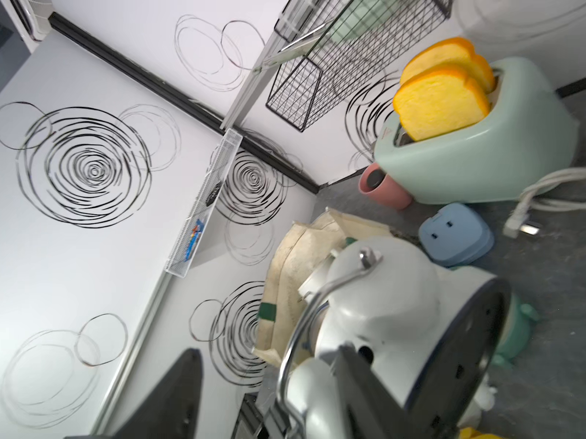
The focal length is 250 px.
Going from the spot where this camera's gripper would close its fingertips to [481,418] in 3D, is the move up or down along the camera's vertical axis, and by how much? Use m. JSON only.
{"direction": "down", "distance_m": 0.193}

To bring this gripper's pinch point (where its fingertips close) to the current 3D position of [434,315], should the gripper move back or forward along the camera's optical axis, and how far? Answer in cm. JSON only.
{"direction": "forward", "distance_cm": 2.4}

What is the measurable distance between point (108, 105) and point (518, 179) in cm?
94.9

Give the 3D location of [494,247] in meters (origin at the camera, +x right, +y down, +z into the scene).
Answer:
(0.314, 0.042, 0.423)

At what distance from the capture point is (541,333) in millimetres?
343

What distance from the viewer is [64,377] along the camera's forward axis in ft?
1.82

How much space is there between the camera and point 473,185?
16.62 inches

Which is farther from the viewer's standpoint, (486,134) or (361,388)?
(486,134)

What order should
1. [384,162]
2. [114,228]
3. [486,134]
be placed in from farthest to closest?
1. [114,228]
2. [384,162]
3. [486,134]

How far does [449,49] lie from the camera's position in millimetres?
341

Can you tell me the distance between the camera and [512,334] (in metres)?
0.33

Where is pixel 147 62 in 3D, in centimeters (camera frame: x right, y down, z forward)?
(-44.8, -44.9, 70.4)

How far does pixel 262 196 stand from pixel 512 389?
0.74 metres

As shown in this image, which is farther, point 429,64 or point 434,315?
point 429,64

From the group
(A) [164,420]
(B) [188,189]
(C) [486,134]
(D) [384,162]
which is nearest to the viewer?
(A) [164,420]

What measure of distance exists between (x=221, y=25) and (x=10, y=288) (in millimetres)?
766

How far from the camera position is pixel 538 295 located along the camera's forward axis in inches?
14.18

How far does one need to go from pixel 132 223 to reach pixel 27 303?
0.29m

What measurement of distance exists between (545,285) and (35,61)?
1164 mm

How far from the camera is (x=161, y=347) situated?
0.68 metres

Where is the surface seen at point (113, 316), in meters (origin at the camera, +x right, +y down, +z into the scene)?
(-0.492, 0.246, 0.622)

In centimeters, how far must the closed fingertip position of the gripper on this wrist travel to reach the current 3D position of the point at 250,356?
82.2

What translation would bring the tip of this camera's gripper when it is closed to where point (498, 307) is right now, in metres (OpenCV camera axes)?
(0.121, -0.005, 0.053)

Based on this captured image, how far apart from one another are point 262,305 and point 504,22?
0.59 meters

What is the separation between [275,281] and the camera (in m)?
0.51

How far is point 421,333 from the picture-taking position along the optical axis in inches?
4.61
